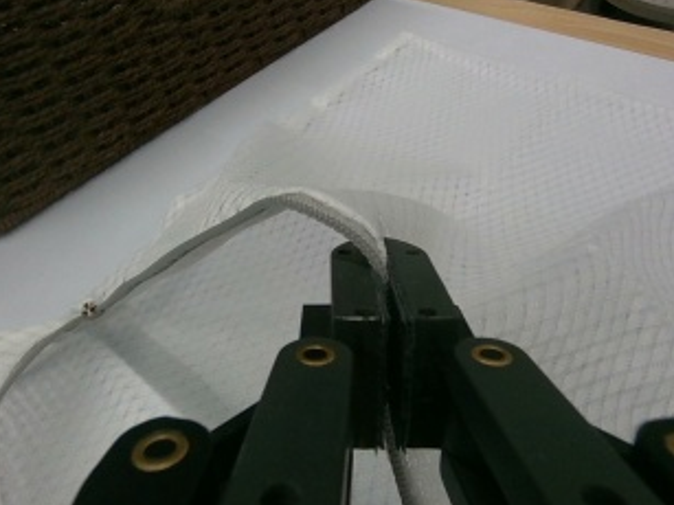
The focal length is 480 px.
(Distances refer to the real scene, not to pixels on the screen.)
Straight-line distance, point [148, 14] to point [104, 229]: 5.0 inches.
Point [104, 229] appears at a camera distance of 10.1 inches.
As far as I can tell, point [545, 233] is 9.1 inches from the camera.
Point [411, 209] has a depth from the camera of 9.8 inches.
Between point [659, 407] and point [207, 130], the one closer to the camera is point [659, 407].
Looking through the camera, point [148, 14] is about 10.6 inches away.
The direct distance between point [659, 407] and point [473, 422] works out to 6.1 inches.
In this image, the depth of point [473, 422] is roughly 2.5 inches.
